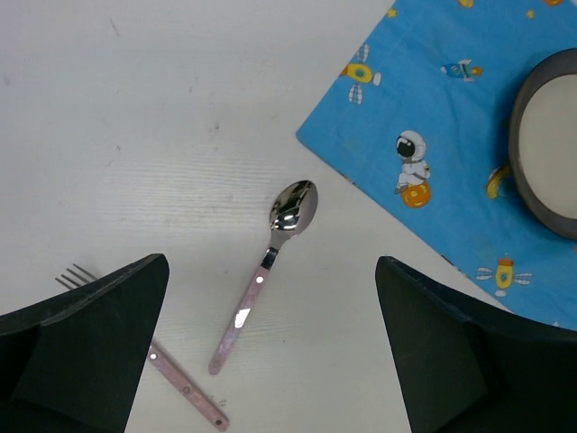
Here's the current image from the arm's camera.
Input: Suppose a light puff of air blows the spoon near (x=293, y=209) slightly toward the camera's left. Do the spoon near (x=293, y=209) and the fork near (x=159, y=356) end up closer together or further apart?
Output: closer together
Input: If the robot grabbed the fork near (x=159, y=356) when it meant to grab the spoon near (x=293, y=209), did it err to the left or right?
Output: left
Input: If the photo were mistakenly rotated 180 degrees and then flipped top-to-bottom, which side of centre would the blue astronaut-print cloth near (x=411, y=121) be on, left or right?
Output: left
